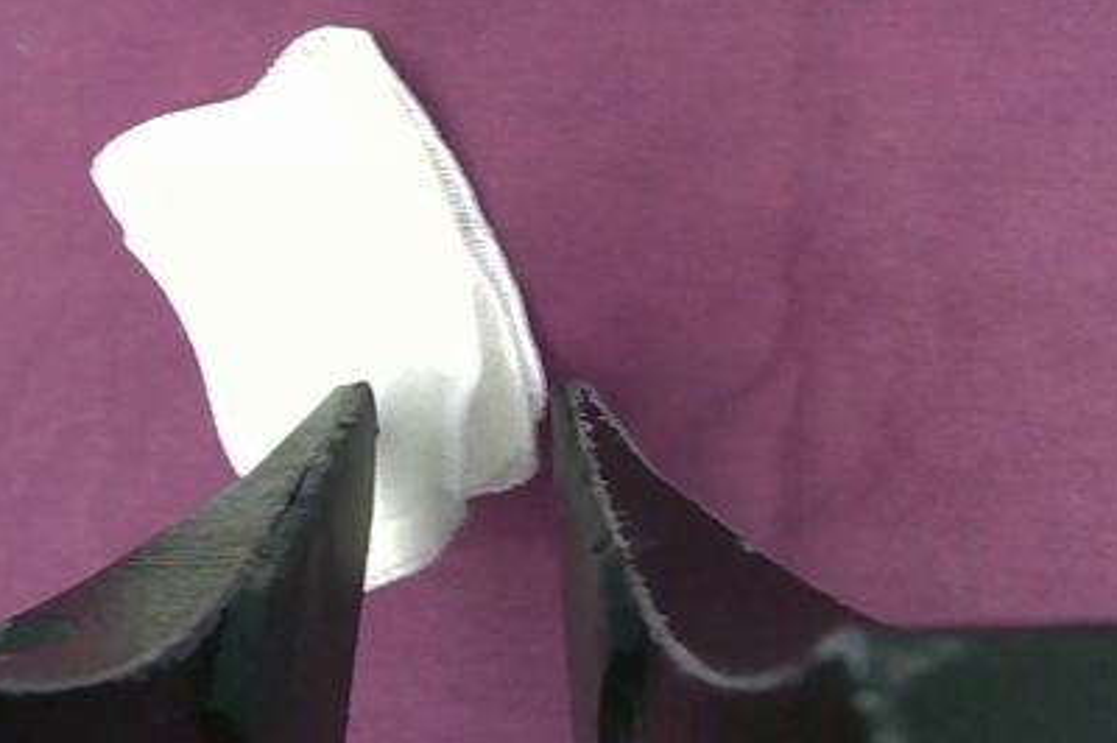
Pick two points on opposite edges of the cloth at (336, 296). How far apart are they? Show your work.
Real size ≈ 7.3 cm
Opposite edges: (237, 98), (454, 533)
Size in the image = √((454 − 237)² + (533 − 98)²) = 486 px
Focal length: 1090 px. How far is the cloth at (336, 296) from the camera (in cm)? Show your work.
Depth = focal length × real size / size in the image = 1090 × 7.3 / 486 = 16.4 cm
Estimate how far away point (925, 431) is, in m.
0.142
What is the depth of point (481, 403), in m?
0.157
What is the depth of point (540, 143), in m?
0.154
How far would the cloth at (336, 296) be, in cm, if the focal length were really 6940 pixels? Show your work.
Depth = focal length × real size / size in the image = 6940 × 7.3 / 486 = 104.2 cm
